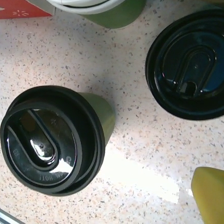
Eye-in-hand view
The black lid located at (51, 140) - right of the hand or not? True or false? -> false
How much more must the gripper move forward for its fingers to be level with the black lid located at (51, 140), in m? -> 0.047 m
